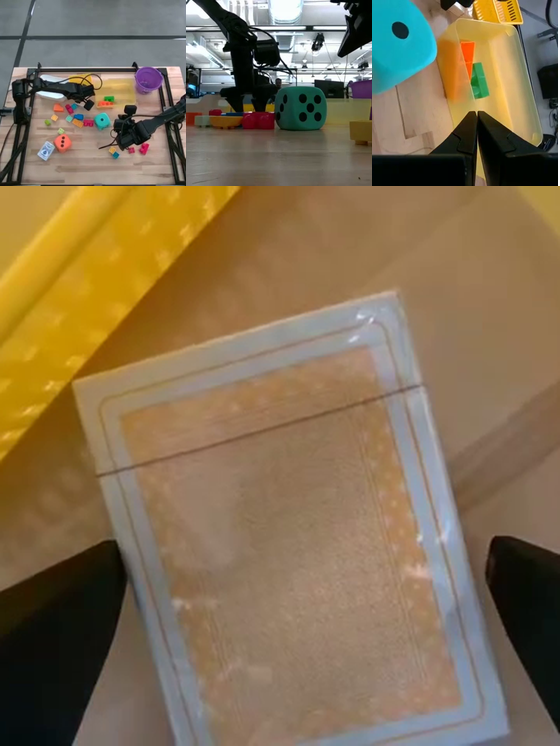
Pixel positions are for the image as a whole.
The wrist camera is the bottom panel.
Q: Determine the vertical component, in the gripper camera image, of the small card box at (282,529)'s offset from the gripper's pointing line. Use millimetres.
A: 11 mm up
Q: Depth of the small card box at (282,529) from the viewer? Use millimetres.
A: 99 mm
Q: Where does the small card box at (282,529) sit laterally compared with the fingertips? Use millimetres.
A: 6 mm to the left
